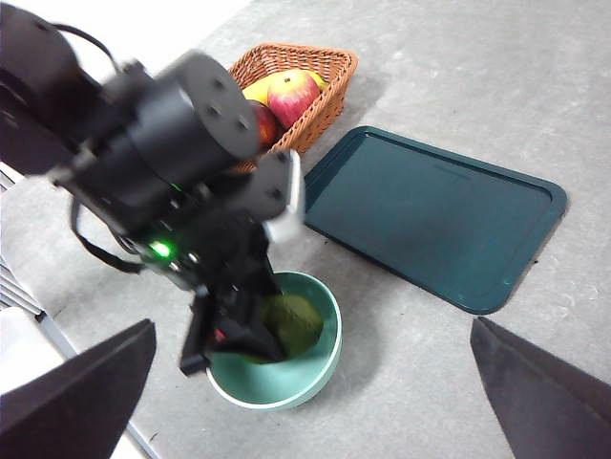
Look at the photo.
What lateral and vertical jog brings the TCP onto the line toward the bowl at (283, 384)?
1.0 inches left, 7.3 inches down
Is the dark tray at (456, 224) still farther away than 18 inches along the line the tool tip is pointing? Write 1 for yes and 0 for no.
0
How far do I shift left or right to line up with the dark tray at (456, 224)?
5.6 inches right
How far does the hand have to reach forward to get level with the bowl at (283, 384)?
~7.5 inches
